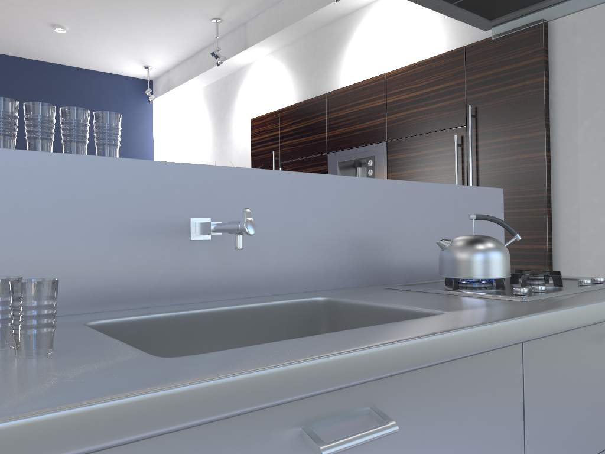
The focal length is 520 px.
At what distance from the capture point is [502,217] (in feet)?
7.96

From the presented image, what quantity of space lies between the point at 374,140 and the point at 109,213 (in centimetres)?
360

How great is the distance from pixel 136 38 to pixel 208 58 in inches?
35.0

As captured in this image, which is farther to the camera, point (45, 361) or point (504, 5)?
point (504, 5)

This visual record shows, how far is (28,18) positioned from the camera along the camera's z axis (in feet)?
18.8

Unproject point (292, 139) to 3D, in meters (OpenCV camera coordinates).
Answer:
(-0.11, -0.94, 5.63)

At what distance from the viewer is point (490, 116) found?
376cm

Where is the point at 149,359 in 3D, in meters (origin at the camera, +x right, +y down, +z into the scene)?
(-0.23, 0.20, 0.80)

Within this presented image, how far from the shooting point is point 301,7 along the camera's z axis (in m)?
5.11

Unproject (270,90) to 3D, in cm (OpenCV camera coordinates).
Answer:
(-37, -158, 606)

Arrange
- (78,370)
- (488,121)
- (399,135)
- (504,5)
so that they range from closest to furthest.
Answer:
(78,370) → (504,5) → (488,121) → (399,135)

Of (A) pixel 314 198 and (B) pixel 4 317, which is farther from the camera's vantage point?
(A) pixel 314 198

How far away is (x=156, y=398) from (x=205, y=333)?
2.41 feet

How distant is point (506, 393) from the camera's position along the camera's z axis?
3.77 ft

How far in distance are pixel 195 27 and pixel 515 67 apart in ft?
12.5

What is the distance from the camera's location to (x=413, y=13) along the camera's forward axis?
14.4 ft

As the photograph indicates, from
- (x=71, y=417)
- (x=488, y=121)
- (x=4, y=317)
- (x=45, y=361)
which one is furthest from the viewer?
(x=488, y=121)

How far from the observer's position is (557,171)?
11.3 ft

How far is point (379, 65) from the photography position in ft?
15.4

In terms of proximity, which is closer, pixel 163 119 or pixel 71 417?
pixel 71 417

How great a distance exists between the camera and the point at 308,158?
17.7ft

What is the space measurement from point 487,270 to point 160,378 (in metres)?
1.17

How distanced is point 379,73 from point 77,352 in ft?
14.1
